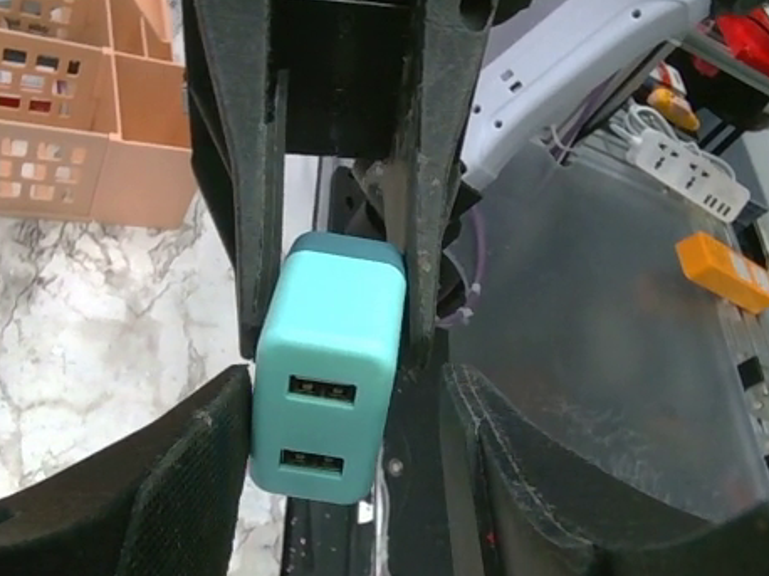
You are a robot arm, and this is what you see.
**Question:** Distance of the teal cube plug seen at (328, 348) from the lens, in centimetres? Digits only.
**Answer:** 13.0

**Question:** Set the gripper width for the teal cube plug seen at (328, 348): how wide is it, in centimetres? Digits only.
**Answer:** 2.5

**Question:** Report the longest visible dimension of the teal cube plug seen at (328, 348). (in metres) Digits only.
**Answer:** 0.055

